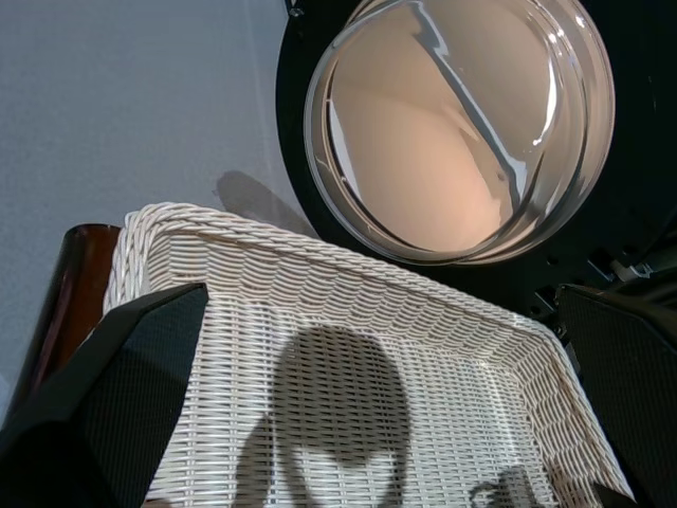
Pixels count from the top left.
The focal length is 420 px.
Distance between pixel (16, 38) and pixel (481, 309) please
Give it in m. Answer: About 0.90 m, straight-line.
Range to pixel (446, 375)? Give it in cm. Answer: I'd estimate 39 cm.
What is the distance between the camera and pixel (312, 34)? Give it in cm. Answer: That's 42 cm.
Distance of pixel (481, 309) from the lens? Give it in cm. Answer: Maybe 39 cm.
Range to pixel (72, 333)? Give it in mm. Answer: Depth: 208 mm.
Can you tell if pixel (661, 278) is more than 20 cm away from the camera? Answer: yes
